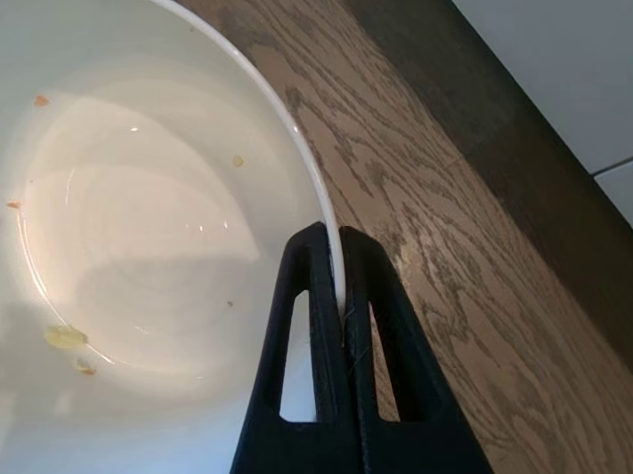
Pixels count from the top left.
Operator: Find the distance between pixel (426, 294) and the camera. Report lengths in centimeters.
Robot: 65.5 cm or so.
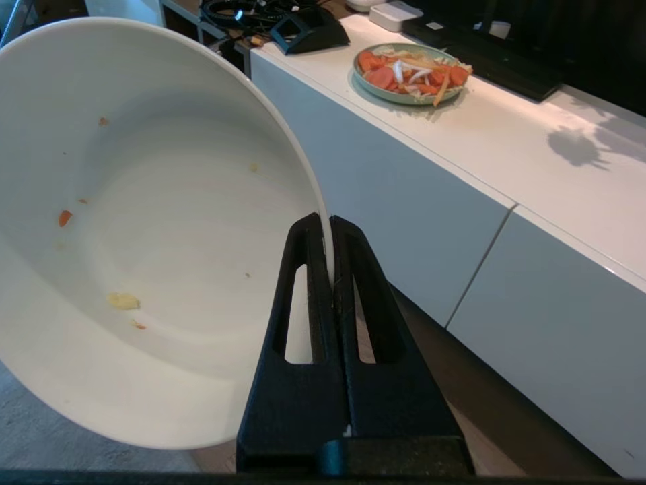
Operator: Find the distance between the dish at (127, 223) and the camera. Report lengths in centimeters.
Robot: 16.7 cm or so.
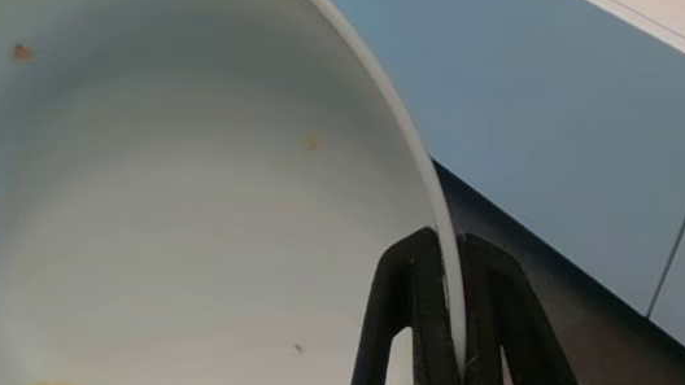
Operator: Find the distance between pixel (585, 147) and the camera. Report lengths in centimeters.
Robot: 84.2 cm or so.
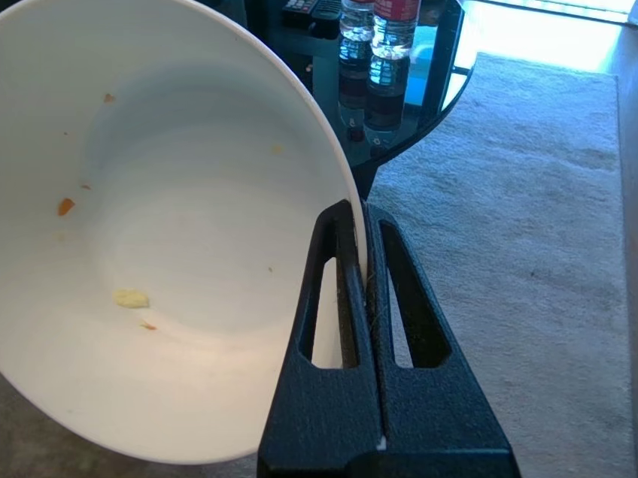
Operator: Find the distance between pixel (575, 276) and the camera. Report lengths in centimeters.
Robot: 101.3 cm or so.
